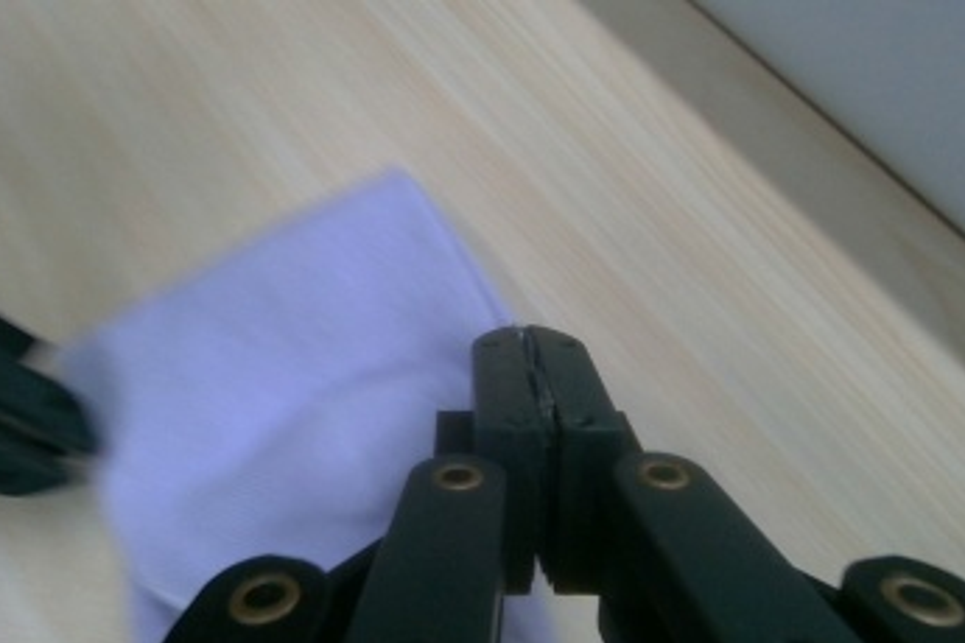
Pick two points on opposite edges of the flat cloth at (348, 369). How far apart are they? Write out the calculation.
True size ≈ 9.7 cm
Edges: (103, 509), (490, 289)
Size in pixels = √((490 − 103)² + (509 − 289)²) = 445 px
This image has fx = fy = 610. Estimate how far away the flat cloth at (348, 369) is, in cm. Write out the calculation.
Depth = focal length × true size / size in pixels = 610 × 9.7 / 445 = 13.3 cm
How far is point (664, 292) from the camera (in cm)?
15.3
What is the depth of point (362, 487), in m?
0.11
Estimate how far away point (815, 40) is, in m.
0.16
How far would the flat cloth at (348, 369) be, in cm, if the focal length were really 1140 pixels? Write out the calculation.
Depth = focal length × true size / size in pixels = 1140 × 9.7 / 445 = 24.8 cm
